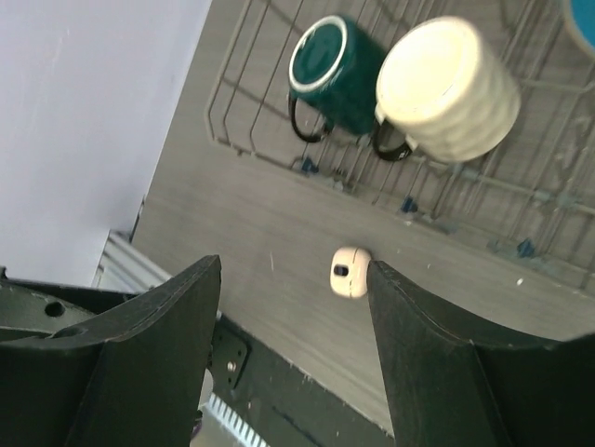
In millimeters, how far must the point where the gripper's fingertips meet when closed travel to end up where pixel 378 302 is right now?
40

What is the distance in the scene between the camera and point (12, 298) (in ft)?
0.58

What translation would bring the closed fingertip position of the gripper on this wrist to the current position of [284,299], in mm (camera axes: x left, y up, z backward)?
(16, -78, -308)

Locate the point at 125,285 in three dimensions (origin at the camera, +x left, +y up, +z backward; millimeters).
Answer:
(314, -112, -653)

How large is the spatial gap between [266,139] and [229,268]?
0.19 metres

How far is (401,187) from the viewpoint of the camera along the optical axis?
0.39 metres

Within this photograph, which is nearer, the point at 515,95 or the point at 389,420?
the point at 515,95

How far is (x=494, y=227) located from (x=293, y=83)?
0.755 ft

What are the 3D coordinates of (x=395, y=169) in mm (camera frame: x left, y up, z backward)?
(-106, 59, -398)

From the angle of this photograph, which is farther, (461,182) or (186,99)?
(186,99)

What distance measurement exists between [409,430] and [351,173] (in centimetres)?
35.4

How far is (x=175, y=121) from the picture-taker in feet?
2.09

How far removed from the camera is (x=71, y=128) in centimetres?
59.4

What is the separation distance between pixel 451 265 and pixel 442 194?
0.07 metres

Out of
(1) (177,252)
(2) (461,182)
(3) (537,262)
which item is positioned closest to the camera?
(3) (537,262)

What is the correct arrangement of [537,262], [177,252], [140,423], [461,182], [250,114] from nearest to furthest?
[140,423] → [537,262] → [461,182] → [250,114] → [177,252]

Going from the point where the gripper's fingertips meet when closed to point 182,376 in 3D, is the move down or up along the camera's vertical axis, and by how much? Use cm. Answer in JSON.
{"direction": "down", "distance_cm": 2.5}

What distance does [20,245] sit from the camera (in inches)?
23.59

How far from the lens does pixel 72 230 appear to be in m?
0.65

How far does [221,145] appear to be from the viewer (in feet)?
1.83

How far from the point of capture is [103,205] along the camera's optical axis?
2.228 ft

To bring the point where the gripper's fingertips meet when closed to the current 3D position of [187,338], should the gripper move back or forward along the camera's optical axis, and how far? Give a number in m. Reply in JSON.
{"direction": "back", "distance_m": 0.043}

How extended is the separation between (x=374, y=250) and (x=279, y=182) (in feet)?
0.53

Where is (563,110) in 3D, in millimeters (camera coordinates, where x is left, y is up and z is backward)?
(-233, 99, -317)

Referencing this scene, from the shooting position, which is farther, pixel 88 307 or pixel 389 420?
pixel 389 420

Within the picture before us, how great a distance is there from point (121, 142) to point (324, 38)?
489 millimetres

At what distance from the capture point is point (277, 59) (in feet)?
1.70
